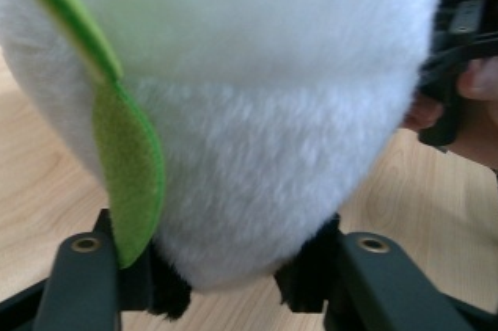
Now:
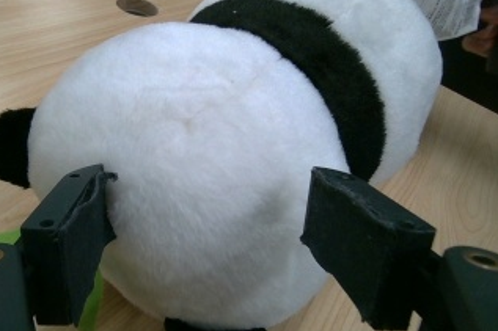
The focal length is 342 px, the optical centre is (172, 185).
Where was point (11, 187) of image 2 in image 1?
out of view
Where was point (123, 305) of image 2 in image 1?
hidden
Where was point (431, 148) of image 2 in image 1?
hidden
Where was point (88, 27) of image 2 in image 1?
hidden
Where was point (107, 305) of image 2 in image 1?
hidden
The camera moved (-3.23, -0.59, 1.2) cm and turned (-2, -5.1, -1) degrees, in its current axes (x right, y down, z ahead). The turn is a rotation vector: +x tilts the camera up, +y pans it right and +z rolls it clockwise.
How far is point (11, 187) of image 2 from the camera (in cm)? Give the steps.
Same point in image 1: out of view, so can't triangulate
Depth by eye ~ 19.6 cm
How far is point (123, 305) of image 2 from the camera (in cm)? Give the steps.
Same point in image 1: hidden, so can't triangulate
Depth by eye ~ 16.7 cm
